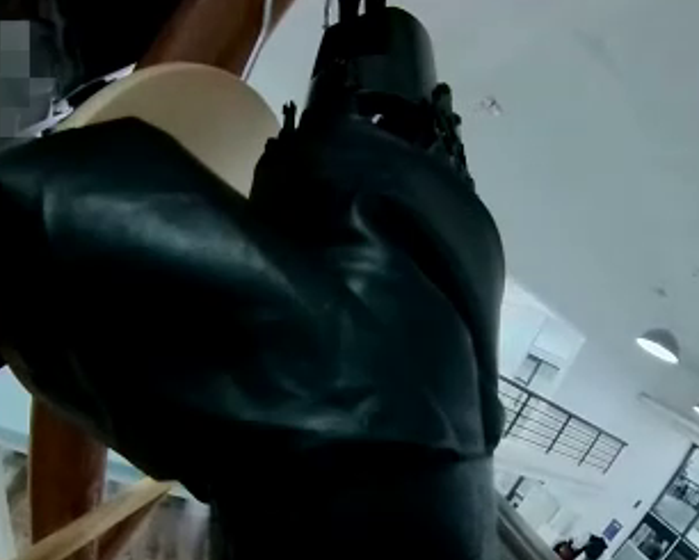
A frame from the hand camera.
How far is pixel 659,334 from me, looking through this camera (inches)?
111.5 inches, roughly.
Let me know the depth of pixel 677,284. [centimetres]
Its depth is about 315.4 centimetres.
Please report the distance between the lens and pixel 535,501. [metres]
I'd estimate 4.330 metres.
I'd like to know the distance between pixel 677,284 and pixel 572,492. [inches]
~153.6 inches
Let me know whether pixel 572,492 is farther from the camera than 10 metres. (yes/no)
No.
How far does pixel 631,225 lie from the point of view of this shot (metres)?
I'd estimate 3.110 metres.
